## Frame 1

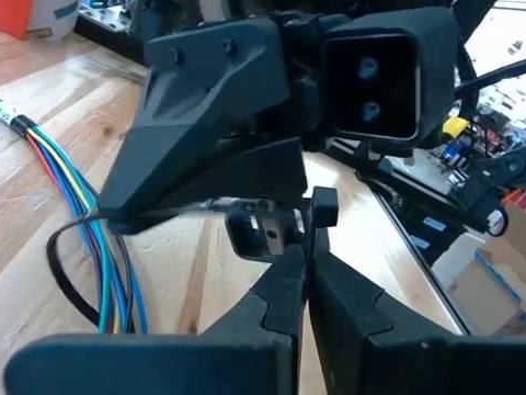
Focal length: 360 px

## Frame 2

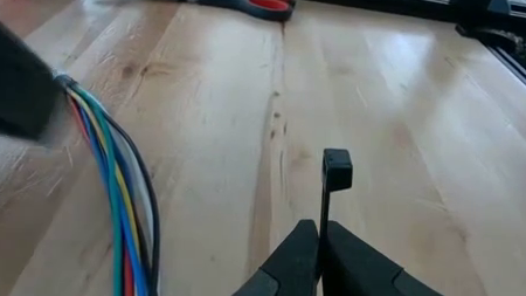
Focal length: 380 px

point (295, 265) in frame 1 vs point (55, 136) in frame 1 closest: point (295, 265) in frame 1
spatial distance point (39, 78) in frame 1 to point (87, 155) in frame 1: 4.5 inches
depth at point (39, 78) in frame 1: 11.8 inches
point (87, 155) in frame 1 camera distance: 9.6 inches
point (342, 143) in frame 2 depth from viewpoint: 8.6 inches
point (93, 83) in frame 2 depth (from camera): 9.3 inches
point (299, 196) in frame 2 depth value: 7.0 inches
